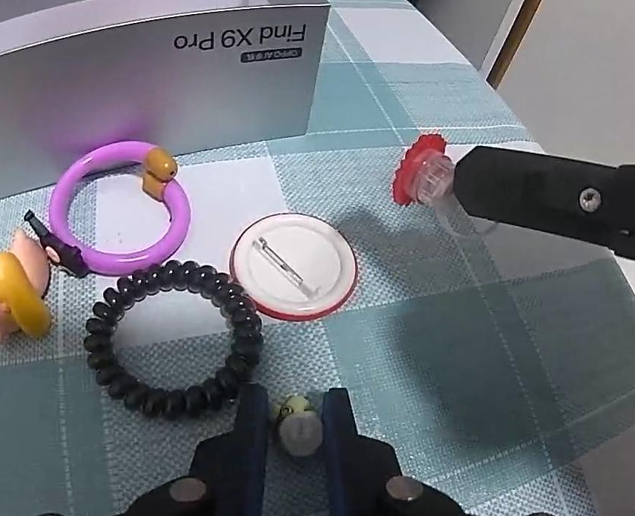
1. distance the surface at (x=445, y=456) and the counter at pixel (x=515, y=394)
0.035 metres
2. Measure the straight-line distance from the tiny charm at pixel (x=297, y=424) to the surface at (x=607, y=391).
0.121 metres
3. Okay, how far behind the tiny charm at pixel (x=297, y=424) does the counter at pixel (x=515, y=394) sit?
0.023 metres
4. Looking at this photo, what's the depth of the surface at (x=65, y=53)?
0.119 metres
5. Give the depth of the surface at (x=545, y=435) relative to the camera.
0.132 metres
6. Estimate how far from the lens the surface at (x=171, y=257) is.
0.148 metres
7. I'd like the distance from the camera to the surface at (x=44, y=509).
0.094 metres
